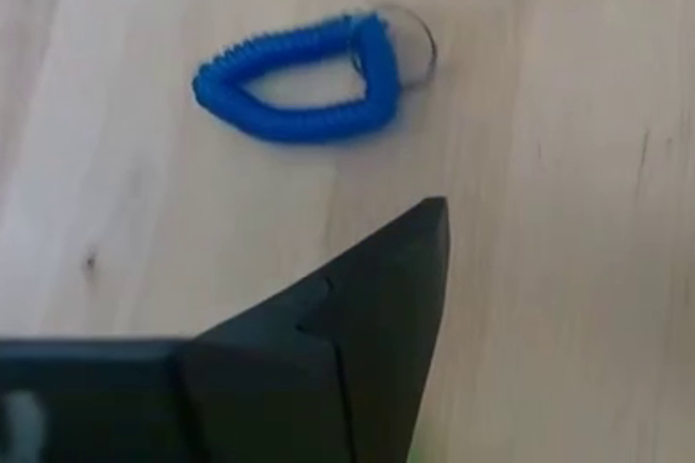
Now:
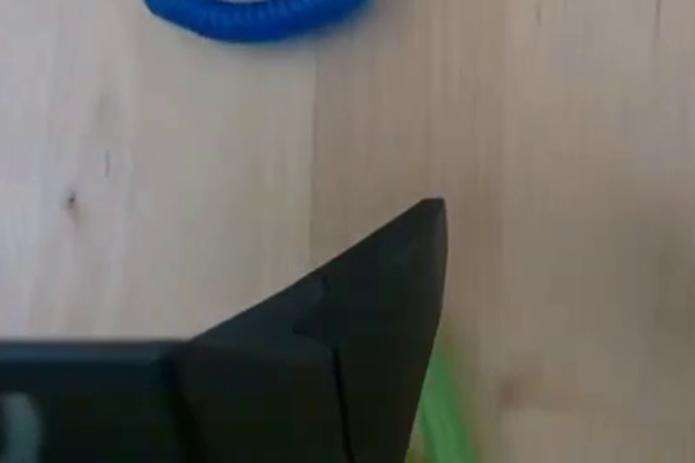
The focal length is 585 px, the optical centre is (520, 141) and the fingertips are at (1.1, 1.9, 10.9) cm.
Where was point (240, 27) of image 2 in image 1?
[279, 129]
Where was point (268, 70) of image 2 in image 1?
[295, 168]
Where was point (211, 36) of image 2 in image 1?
[252, 133]
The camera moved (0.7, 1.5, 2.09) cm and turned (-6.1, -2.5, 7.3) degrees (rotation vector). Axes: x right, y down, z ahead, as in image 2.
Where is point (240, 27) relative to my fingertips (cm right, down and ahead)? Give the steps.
In image 1: (279, 129)
Lens distortion: small
Without the rotation = (279, 129) rotated by (6.1, 2.5, -7.3) degrees = (304, 96)
Disparity in y = 96 - 27 = 69 px
Pixels from centre = 96 - 141 = -45 px
Depth = (focal length * move down - pixels from centre * move ahead) / disparity = (585 * 1.5 - (-45) * 2.09) / 69 = (877.5 - (-94.05)) / 69 = 971.55 / 69 = 14.1 cm
Right of the camera = (x - centre x) * depth / focal length = (240 - 520) * 14.1 / 585 = -6.7 cm
Down from the camera = (y - centre y) * depth / focal length = (27 - 141) * 14.1 / 585 = -2.7 cm
Offset = (right, down, depth) - fingertips = (-6.7, -2.7, 14.1) - (1.1, 1.9, 10.9) = (-7.8, -4.6, 3.2) cm
Between the fingers? no
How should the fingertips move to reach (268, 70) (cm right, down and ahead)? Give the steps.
In image 1: (295, 168)
Lens distortion: small
Without the rotation = (295, 168) rotated by (6.1, 2.5, -7.3) degrees = (325, 132)
Disparity in y = 132 - 70 = 62 px
Pixels from centre = 132 - 141 = -9 px
Depth = (focal length * move down - pixels from centre * move ahead) / disparity = (585 * 1.5 - (-9) * 2.09) / 62 = (877.5 - (-18.81)) / 62 = 896.31 / 62 = 14.5 cm
Right of the camera = (x - centre x) * depth / focal length = (268 - 520) * 14.5 / 585 = -6.2 cm
Down from the camera = (y - centre y) * depth / focal length = (70 - 141) * 14.5 / 585 = -1.8 cm
Offset = (right, down, depth) - fingertips = (-6.2, -1.8, 14.5) - (1.1, 1.9, 10.9) = (-7.3, -3.7, 3.6) cm
Between the fingers? no
